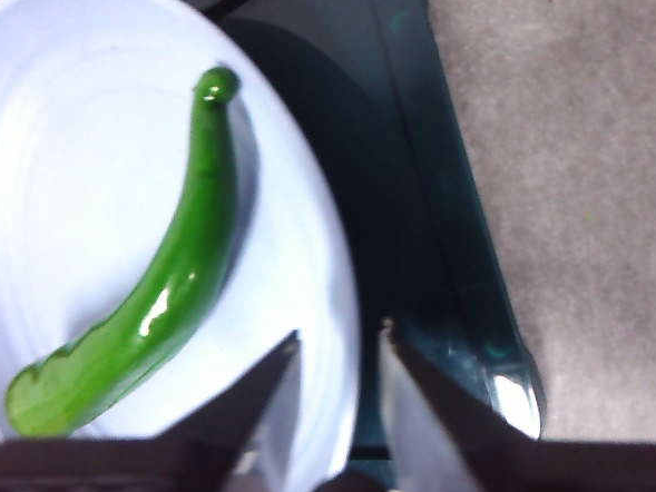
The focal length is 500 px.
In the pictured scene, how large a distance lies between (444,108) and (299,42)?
0.160ft

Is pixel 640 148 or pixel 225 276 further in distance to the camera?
pixel 225 276

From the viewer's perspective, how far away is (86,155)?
18.9 centimetres

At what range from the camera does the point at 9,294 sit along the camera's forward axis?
0.219 metres

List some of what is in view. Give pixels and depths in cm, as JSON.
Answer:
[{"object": "blue plate", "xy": [66, 147], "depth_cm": 19.1}, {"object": "dark tray", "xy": [422, 202], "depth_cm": 13.4}, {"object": "pepper", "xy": [160, 292], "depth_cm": 14.9}]

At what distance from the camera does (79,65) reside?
0.171 metres

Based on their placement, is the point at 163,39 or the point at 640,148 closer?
the point at 640,148

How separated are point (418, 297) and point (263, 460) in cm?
6.7

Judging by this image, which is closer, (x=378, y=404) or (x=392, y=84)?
(x=392, y=84)

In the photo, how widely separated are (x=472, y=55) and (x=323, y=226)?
0.187 ft

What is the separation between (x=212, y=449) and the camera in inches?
2.59

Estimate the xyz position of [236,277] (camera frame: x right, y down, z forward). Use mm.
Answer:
(-30, 10, 165)

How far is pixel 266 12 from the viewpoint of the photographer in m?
0.148

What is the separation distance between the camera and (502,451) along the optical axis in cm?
6.1

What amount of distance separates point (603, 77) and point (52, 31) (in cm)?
16.1

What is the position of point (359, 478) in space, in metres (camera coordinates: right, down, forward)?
(0.005, 0.037, 0.080)

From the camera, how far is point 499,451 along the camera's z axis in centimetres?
6.2

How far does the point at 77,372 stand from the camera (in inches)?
6.70
